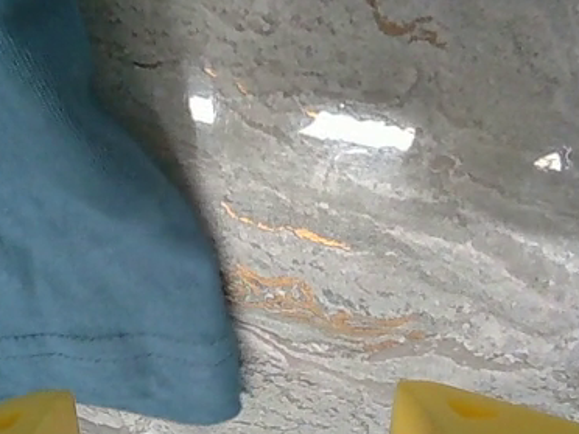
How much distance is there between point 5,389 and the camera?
0.162m

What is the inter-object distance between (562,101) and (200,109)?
64 mm

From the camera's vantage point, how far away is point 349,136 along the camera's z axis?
11.5 centimetres

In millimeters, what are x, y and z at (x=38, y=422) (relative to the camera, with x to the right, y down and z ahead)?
(-33, 27, 77)

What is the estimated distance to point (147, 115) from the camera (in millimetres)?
120

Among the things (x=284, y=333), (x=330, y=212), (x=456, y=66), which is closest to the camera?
(x=456, y=66)

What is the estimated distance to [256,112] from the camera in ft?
0.378

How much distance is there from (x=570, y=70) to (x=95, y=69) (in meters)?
0.085

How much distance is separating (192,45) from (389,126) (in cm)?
3.9

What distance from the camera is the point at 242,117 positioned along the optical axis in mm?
116

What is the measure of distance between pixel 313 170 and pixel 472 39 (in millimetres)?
37

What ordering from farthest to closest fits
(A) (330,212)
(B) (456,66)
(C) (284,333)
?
(C) (284,333), (A) (330,212), (B) (456,66)

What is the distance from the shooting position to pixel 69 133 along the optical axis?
0.110m

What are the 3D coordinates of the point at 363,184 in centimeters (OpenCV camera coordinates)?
(1.4, -0.6, 11.9)

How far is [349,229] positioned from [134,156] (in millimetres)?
46

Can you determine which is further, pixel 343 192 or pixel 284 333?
pixel 284 333

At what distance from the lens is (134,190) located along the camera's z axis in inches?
4.75

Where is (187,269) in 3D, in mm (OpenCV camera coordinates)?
(-22, 12, 132)

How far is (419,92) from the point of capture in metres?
0.108

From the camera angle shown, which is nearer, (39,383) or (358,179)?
(358,179)

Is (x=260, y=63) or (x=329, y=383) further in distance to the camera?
(x=329, y=383)

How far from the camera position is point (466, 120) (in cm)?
10.9

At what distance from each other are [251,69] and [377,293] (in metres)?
0.055
